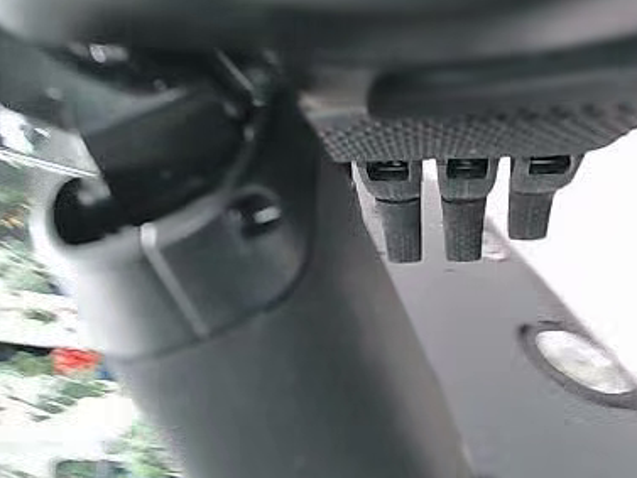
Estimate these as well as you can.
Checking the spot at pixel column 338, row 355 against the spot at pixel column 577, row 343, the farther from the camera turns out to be the spot at pixel column 577, row 343.
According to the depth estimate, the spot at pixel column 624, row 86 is six centimetres from the camera.
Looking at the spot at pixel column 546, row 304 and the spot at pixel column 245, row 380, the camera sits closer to the spot at pixel column 245, row 380.
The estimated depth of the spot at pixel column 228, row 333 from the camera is six centimetres.
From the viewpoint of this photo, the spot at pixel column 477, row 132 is eight centimetres away.
